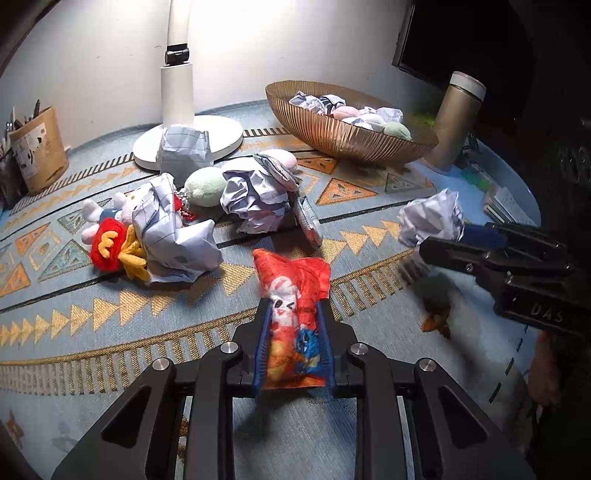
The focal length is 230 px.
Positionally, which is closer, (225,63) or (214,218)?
(214,218)

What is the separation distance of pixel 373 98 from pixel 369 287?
0.394 meters

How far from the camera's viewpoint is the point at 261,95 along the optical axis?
0.350 m

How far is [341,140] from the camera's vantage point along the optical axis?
21.9 centimetres

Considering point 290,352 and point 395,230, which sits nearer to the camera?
point 290,352

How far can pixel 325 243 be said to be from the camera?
0.188m

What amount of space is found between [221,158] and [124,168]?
136mm

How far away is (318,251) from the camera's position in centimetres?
18.1

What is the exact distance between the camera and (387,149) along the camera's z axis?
0.217 metres

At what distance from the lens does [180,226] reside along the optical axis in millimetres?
128

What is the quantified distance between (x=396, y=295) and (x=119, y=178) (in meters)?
0.323

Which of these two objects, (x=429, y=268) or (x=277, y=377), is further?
(x=429, y=268)

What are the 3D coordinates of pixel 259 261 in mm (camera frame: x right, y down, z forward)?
(-21, 10, 137)

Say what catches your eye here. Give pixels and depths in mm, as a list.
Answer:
- patterned worktop [369, 258]: 184 mm
- plush toy [110, 236]: 119 mm
- orange printed pouch [295, 317]: 111 mm
- soft green ball [205, 184]: 169 mm

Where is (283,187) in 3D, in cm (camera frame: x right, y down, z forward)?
(-0.6, -3.9, 14.9)

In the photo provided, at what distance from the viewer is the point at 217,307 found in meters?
0.139

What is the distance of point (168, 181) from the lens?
11.6 centimetres

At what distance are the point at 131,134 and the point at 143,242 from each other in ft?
1.019
